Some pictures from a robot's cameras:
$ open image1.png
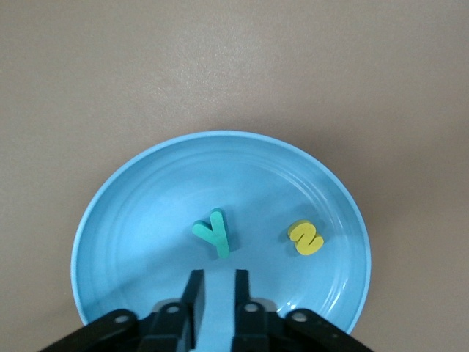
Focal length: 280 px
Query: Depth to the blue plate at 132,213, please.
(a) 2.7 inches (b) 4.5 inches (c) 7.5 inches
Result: (c) 7.5 inches
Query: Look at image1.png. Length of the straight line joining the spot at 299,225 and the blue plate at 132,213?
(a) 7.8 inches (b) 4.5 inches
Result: (b) 4.5 inches
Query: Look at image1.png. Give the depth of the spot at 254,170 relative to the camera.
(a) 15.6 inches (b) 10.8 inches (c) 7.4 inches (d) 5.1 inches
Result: (c) 7.4 inches
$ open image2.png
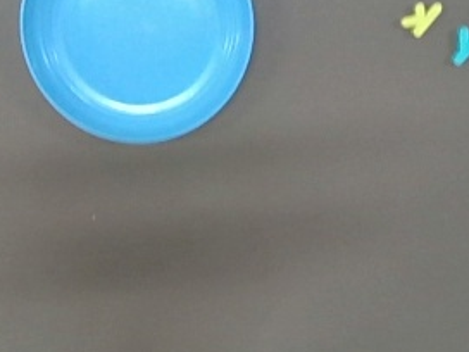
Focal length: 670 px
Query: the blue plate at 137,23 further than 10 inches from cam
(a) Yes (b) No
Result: (a) Yes
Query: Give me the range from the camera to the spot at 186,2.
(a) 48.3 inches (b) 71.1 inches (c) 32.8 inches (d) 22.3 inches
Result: (d) 22.3 inches
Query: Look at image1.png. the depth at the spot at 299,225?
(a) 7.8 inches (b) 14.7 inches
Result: (a) 7.8 inches
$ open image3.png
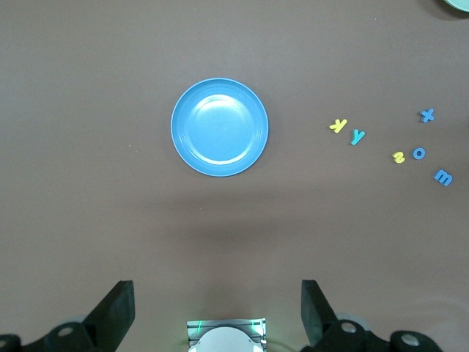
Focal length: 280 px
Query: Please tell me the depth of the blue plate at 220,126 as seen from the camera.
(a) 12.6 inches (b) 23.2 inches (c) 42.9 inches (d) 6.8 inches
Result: (b) 23.2 inches
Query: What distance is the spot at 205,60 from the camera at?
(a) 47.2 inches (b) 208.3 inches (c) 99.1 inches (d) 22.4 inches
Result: (d) 22.4 inches
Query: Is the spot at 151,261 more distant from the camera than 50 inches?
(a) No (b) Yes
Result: (a) No
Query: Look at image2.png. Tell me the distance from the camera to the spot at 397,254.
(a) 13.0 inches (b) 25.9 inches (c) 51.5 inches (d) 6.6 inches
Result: (b) 25.9 inches
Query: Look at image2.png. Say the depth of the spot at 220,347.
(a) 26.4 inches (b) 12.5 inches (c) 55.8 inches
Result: (a) 26.4 inches
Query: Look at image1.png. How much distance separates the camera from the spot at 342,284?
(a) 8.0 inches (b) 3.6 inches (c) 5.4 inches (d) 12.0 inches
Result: (a) 8.0 inches
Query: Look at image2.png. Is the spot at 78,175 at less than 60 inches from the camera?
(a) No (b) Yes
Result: (b) Yes
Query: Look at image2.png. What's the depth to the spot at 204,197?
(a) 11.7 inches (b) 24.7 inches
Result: (b) 24.7 inches
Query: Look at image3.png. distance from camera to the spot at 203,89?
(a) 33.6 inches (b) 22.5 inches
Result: (b) 22.5 inches
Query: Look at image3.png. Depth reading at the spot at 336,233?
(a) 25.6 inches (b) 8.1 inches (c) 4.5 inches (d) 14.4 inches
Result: (a) 25.6 inches
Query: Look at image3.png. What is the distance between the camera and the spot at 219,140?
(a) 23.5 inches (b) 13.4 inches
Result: (a) 23.5 inches
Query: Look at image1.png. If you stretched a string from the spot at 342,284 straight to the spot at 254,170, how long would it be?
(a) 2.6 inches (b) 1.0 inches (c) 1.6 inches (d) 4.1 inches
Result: (d) 4.1 inches
